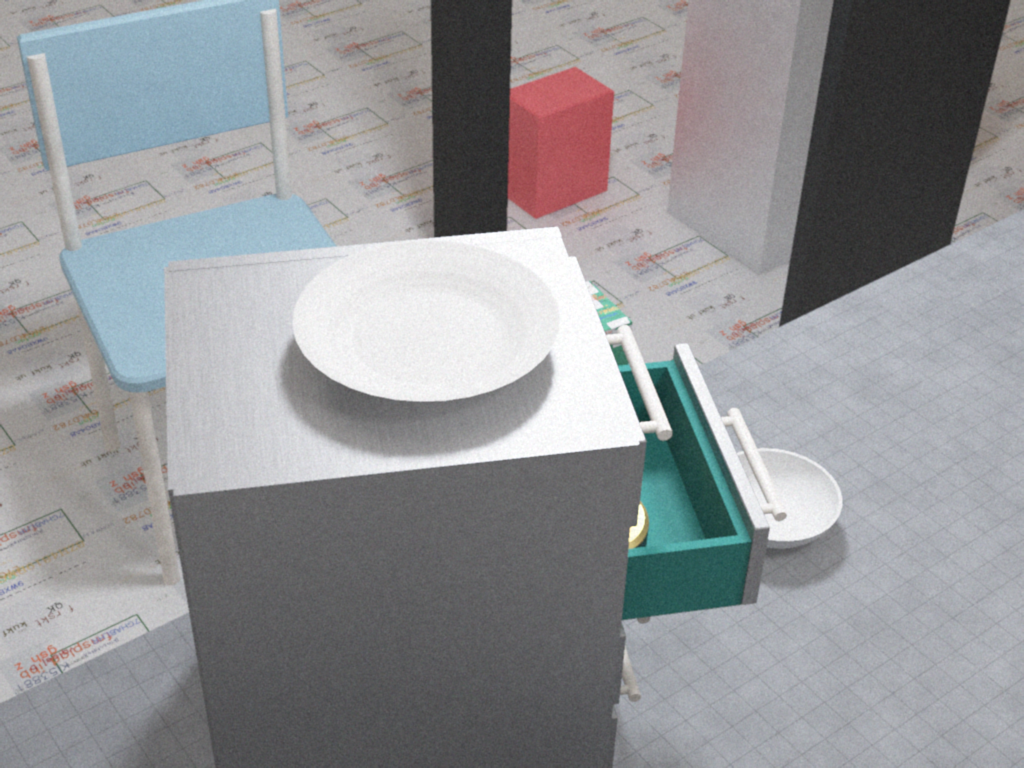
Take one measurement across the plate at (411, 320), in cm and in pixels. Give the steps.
Real size ≈ 18.9 cm
Edges: (293, 320), (559, 320)
Apparent size = 559 − 293 = 266 px
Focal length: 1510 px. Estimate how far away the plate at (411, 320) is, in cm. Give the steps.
Distance from the camera = focal length × real size / apparent size = 1510 × 18.9 / 266 = 107.3 cm
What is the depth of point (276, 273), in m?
1.154
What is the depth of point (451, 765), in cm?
119.6
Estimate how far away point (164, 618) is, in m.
2.543
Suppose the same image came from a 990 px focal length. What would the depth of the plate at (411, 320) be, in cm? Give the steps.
Distance from the camera = focal length × real size / apparent size = 990 × 18.9 / 266 = 70.3 cm
